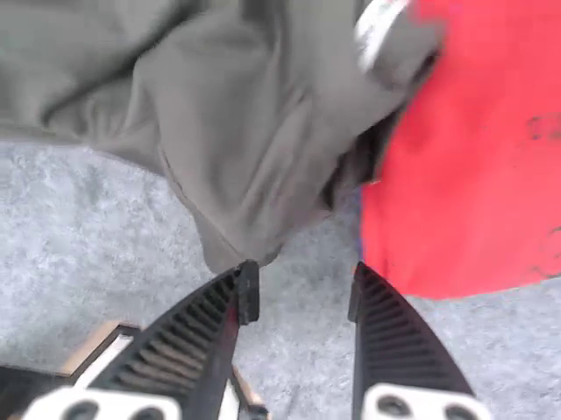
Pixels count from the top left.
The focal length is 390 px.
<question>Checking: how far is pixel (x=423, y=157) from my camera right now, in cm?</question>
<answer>approximately 17.5 cm</answer>
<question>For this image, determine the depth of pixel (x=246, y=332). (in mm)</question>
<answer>approximately 261 mm</answer>
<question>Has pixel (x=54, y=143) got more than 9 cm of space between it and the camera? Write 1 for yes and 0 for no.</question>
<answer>1</answer>
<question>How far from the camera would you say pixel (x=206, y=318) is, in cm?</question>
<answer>approximately 10.2 cm</answer>
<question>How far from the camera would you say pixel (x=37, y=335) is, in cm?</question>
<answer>approximately 25.9 cm</answer>
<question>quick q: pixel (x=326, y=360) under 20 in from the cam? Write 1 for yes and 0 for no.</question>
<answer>1</answer>
